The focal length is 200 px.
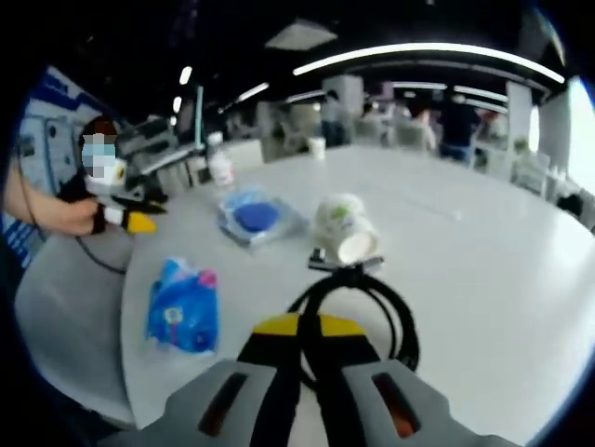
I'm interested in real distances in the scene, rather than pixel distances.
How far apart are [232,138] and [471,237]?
514.9cm

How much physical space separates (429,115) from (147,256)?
2.861 meters

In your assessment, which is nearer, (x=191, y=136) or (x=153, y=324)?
(x=153, y=324)

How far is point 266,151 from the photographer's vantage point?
13.382ft

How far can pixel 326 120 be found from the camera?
3.301 m

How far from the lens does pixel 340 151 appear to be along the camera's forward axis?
938mm

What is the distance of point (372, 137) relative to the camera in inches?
104.52

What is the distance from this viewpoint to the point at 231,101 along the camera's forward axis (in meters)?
3.880

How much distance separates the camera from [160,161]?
1.776ft

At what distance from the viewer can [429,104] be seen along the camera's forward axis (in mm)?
2207

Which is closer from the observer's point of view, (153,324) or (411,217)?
(153,324)

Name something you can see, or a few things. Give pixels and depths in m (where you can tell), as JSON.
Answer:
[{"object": "packet", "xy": [255, 216], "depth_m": 0.363}, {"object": "pouch", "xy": [182, 304], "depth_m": 0.175}, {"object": "cable", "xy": [358, 303]}, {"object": "bottle", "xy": [220, 164], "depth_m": 0.391}, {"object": "cup", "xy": [345, 227], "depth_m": 0.232}]

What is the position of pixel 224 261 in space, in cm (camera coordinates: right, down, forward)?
(-12.4, 5.1, 27.7)

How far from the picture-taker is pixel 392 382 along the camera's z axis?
48 millimetres

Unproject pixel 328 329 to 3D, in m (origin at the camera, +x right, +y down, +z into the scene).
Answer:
(0.011, 0.052, 0.091)

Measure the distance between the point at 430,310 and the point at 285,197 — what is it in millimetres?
381

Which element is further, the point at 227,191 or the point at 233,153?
the point at 233,153

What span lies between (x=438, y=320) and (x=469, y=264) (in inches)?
4.80
